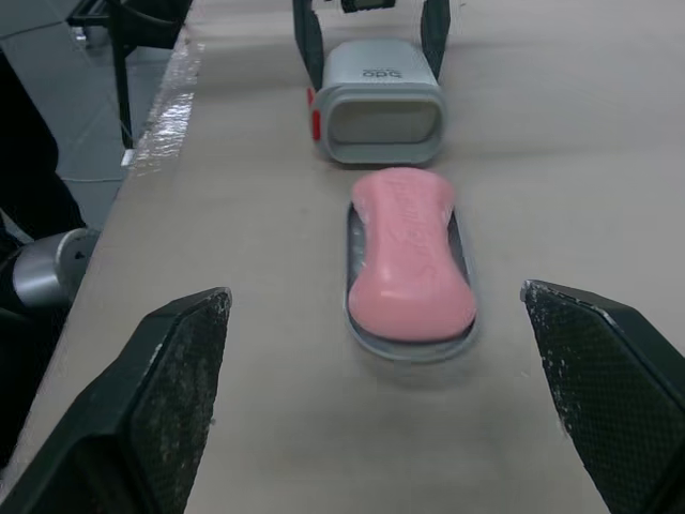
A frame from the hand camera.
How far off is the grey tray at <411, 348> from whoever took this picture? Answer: 6.3 inches
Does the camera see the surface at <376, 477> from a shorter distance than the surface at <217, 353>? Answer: no
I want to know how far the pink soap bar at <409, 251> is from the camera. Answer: 6.2 inches
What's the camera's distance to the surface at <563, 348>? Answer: 3.3 inches
